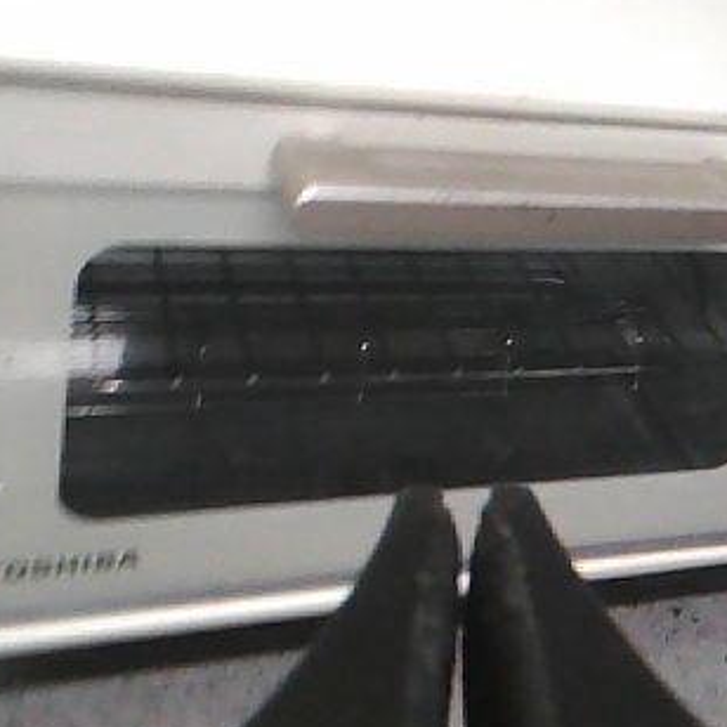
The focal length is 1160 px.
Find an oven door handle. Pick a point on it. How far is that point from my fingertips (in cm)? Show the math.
Where the fingertips would meet: at (466, 572), depth ≈ 11.6 cm
Oven door handle: at (527, 187), depth ≈ 27.7 cm
Ahead = object depth - fingertip depth = 27.7 - 11.6 = 16.1 cm
Right of the fingertips ≈ 1.4 cm
Down from the fingertips ≈ -4.6 cm
Distance = sqrt(ahead^2 + right^2 + down^2) = sqrt(16.1^2 + 1.4^2 + (-4.6)^2) = 16.8 cm
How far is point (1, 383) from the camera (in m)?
0.291
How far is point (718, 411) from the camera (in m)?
0.382
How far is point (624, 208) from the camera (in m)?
0.282
